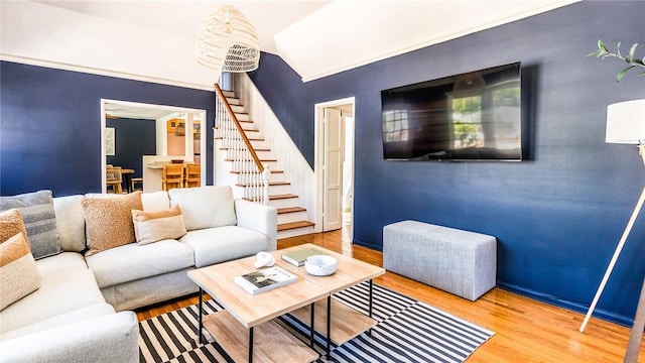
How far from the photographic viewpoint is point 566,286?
253 centimetres

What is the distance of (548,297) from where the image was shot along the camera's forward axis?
103 inches

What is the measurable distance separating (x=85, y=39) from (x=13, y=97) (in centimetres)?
108

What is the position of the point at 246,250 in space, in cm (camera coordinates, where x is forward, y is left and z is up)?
(289, 70, -64)

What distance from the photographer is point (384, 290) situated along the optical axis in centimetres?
282

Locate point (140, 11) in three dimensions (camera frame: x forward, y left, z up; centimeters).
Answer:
(369, 214, 200)

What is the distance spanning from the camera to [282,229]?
457 cm

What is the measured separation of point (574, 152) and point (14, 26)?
5.73m

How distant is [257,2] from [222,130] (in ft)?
7.62

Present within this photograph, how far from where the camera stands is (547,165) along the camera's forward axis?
8.50 feet

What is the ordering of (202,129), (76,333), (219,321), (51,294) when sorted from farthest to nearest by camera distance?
(202,129), (219,321), (51,294), (76,333)

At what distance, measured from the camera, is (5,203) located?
212cm

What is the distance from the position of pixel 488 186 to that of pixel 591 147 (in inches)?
31.7

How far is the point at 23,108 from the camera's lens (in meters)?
3.85

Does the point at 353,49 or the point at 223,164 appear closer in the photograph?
the point at 353,49

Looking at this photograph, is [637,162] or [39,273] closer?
[39,273]

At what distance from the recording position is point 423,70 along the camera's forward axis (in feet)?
11.2

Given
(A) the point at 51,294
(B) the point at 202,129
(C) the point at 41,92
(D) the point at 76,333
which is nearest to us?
(D) the point at 76,333

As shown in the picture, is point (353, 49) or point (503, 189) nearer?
point (503, 189)

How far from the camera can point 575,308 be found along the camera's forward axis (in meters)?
2.47

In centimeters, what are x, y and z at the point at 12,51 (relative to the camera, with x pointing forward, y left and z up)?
(368, 365, 152)

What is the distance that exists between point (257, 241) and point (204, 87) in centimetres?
351

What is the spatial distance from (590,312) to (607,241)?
0.56 meters
